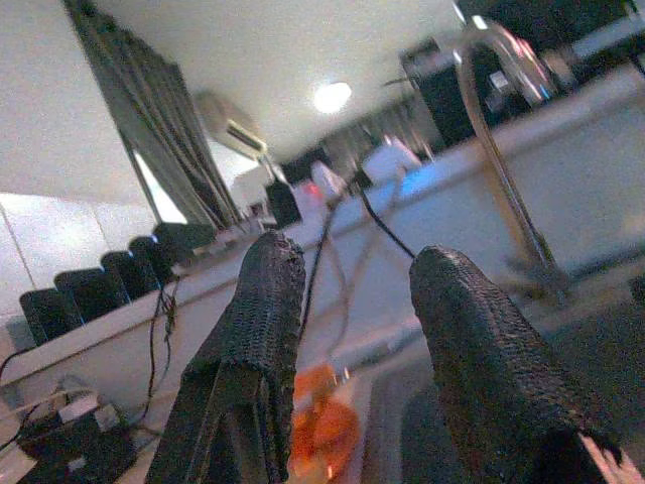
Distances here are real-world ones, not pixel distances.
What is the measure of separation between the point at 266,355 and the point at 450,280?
1.56 inches

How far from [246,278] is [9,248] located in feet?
3.12

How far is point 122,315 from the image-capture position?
636mm

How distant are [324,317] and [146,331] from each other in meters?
0.29

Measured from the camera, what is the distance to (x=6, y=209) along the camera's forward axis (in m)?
0.84

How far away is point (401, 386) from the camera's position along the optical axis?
1.556ft

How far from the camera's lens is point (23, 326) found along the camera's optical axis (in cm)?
75.9

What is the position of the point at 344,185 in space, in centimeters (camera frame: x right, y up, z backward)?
(2.7, 8.5, -59.0)

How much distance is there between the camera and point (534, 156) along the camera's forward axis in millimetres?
541

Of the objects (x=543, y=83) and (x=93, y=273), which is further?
(x=93, y=273)

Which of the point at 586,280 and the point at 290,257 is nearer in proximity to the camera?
the point at 290,257

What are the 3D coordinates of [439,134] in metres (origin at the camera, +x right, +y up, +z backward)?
(0.182, 0.173, -0.645)

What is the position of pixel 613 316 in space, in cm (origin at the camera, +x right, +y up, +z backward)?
(32.2, -8.1, -45.2)

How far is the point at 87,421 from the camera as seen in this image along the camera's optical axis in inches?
22.96

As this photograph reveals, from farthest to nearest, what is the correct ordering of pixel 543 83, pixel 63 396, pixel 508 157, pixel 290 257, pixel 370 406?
1. pixel 63 396
2. pixel 508 157
3. pixel 370 406
4. pixel 543 83
5. pixel 290 257

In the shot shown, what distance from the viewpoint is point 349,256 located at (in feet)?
1.90

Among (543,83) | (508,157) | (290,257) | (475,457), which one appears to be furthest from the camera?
(508,157)

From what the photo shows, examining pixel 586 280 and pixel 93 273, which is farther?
pixel 93 273

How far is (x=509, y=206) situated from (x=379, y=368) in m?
0.27

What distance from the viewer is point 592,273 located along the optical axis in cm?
53.2

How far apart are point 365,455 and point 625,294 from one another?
1.117 feet

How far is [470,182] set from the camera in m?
0.55
